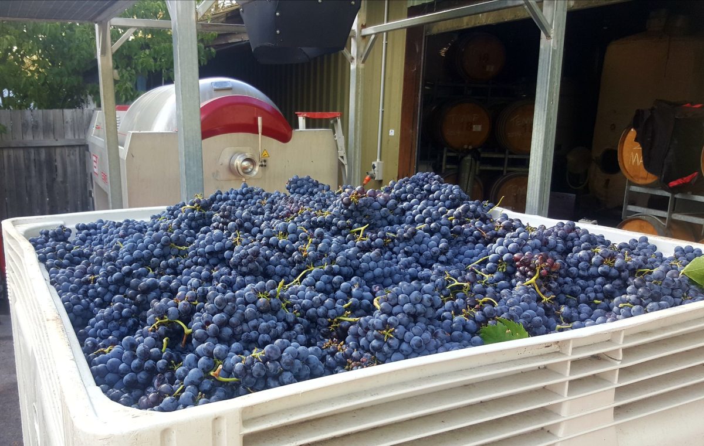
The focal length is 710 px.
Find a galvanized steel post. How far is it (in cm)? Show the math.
Pixel: (109, 112)
Edge pixels: (102, 21), (116, 207)
Size in pixels = √((116 - 102)² + (207 - 21)²) = 187 px
Physical size ≈ 117.8 cm
Distance = focal length · physical size / size in pixels = 710 · 117.8 / 187 = 447.3 cm
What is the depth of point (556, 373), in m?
1.886
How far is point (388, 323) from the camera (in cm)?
191.3
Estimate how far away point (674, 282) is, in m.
2.235
